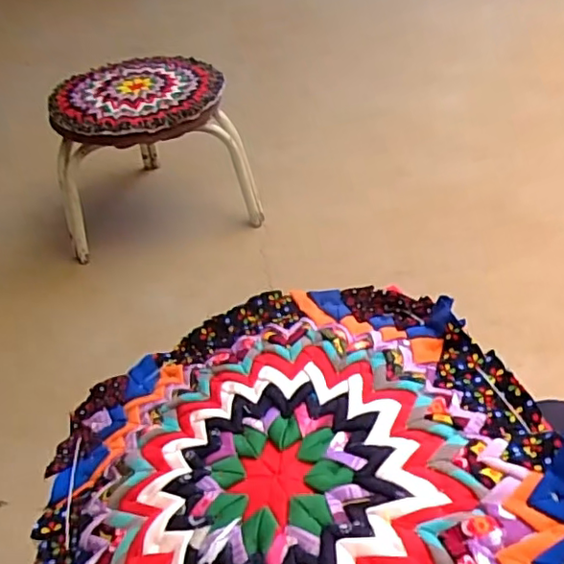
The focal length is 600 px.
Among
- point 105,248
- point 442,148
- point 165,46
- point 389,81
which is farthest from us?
point 165,46

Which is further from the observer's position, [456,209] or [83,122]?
[456,209]

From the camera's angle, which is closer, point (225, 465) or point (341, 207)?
point (225, 465)

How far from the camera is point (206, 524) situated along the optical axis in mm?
243

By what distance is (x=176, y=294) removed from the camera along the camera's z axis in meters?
0.96

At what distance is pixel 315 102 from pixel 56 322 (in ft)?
2.66

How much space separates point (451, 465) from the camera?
9.34 inches

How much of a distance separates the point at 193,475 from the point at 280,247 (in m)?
0.80

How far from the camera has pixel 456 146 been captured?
122.8cm

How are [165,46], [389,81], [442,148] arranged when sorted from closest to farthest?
[442,148], [389,81], [165,46]

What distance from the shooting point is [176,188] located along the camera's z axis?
1302 millimetres

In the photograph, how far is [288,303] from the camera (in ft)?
1.10

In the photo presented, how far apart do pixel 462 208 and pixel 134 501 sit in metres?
0.96

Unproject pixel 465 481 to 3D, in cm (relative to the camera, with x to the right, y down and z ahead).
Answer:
(7.1, 7.7, 23.3)

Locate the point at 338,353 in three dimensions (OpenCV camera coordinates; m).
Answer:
(0.028, 0.036, 0.298)

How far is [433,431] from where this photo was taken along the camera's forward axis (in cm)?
25.4

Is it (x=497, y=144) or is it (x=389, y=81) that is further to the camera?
(x=389, y=81)

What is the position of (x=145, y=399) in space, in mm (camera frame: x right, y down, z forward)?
(-73, 62, 318)

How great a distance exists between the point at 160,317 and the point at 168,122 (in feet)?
0.98

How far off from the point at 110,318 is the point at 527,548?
2.661 feet

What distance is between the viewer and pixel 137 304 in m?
0.96

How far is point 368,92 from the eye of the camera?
4.708 ft

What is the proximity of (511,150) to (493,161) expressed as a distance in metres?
0.06
